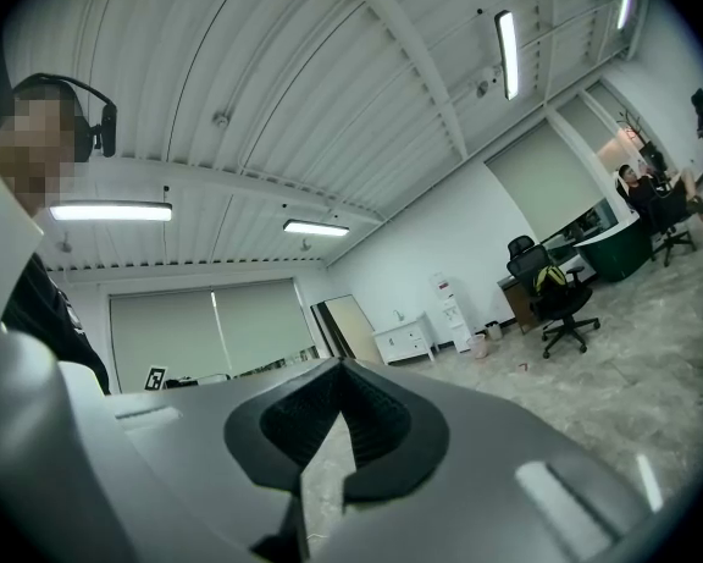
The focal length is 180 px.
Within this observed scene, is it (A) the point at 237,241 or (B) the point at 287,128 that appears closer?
(B) the point at 287,128

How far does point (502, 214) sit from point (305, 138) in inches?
123.48

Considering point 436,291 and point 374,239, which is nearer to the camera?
point 436,291

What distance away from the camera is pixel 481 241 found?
108.08 inches

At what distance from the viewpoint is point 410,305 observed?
371.0 cm

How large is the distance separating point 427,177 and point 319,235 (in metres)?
2.37

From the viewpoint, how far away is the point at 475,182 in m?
2.63

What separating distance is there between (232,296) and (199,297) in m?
0.61

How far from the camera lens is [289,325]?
3.79 meters

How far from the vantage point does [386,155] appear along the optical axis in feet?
7.14

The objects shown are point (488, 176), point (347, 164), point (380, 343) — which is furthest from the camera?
point (380, 343)

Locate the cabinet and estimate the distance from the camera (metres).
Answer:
(404, 342), 3.350 metres

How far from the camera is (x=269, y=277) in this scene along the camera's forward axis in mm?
3790

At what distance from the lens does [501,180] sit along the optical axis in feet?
7.74

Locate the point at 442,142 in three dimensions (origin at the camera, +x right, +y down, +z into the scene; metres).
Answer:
(1.429, -2.113, 2.231)

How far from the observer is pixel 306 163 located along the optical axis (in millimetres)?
1825

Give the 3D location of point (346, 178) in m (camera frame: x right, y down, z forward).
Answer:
(-0.070, -1.431, 2.342)

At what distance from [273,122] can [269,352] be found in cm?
353.8
